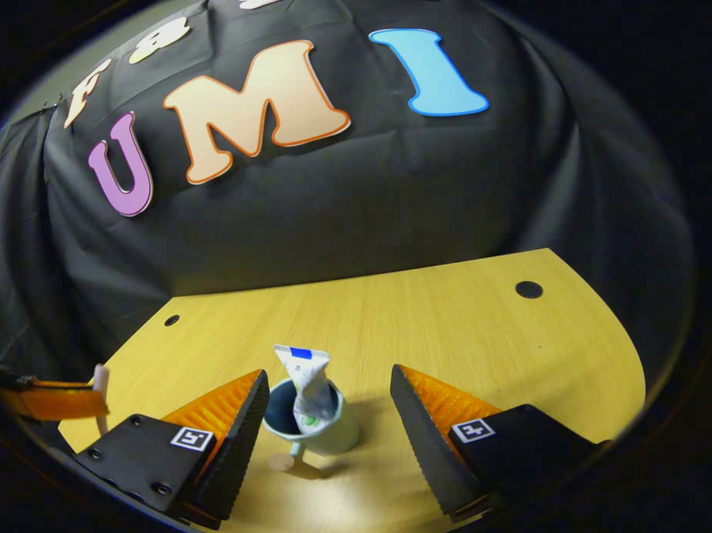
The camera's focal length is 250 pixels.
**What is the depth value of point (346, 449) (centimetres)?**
Roughly 19.5cm.

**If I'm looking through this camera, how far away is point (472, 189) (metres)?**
Roughly 0.433m.

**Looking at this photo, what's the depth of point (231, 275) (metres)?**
Roughly 0.576m.

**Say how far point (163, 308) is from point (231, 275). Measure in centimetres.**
Roughly 32.7cm.

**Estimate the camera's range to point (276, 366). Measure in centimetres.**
Roughly 34.2cm.

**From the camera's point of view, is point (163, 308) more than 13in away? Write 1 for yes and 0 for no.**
1

